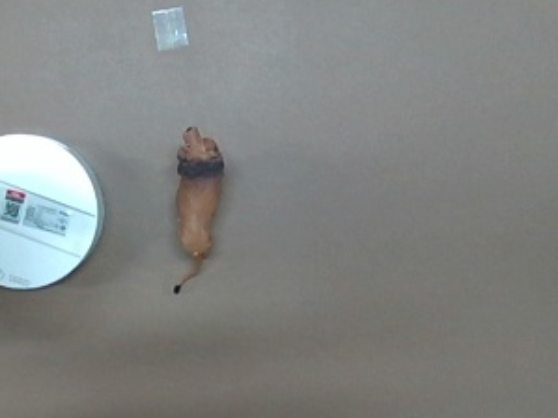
### In this picture, how far from the camera is pixel <209, 122>?
approx. 0.569 m

### How distant is pixel <68, 232> from pixel <209, 122>?
approx. 0.140 m

### Q: distance between pixel <38, 376> and pixel <79, 144>?
approx. 0.192 m

### What's the camera depth reading for pixel <68, 232>?
approx. 0.535 m

